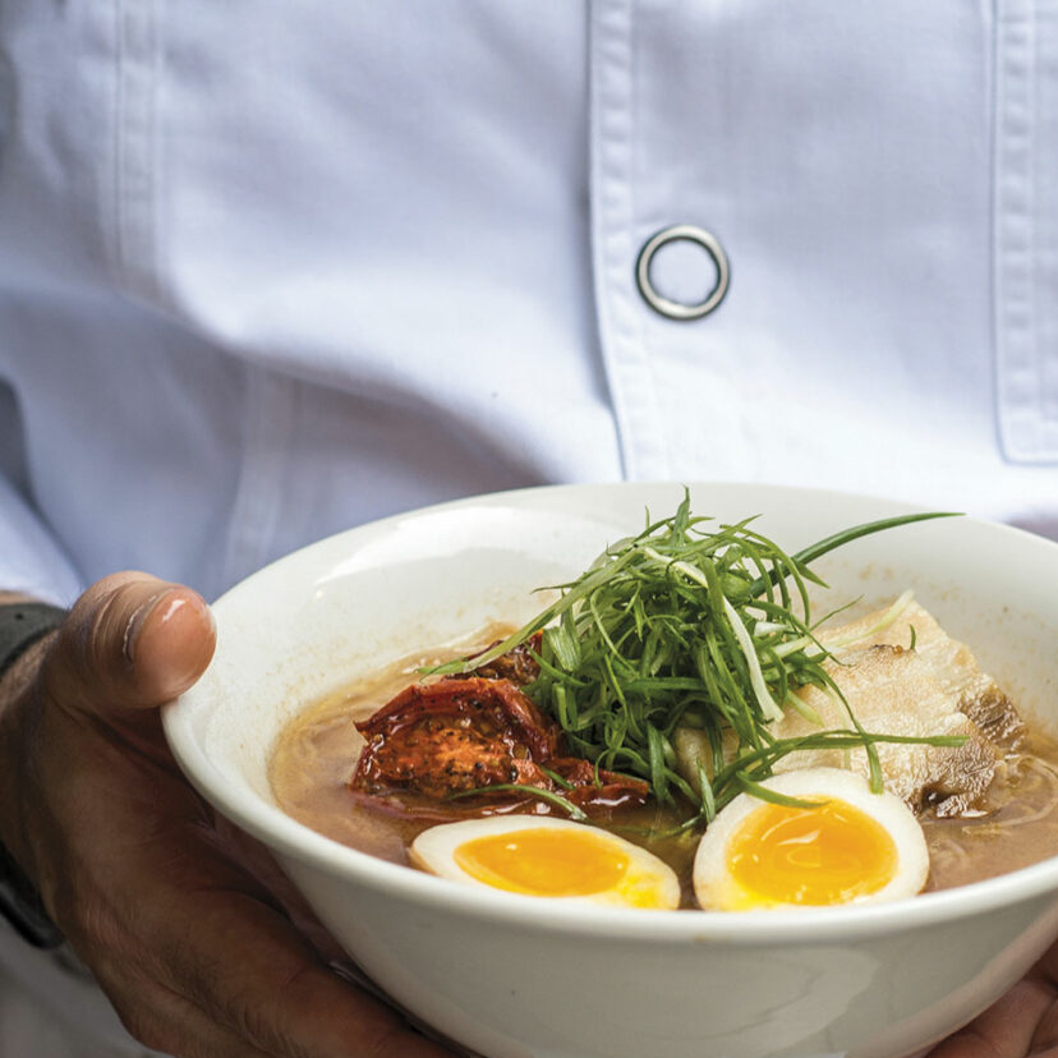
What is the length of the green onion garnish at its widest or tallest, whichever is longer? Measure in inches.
4.4
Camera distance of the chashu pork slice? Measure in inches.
17.2
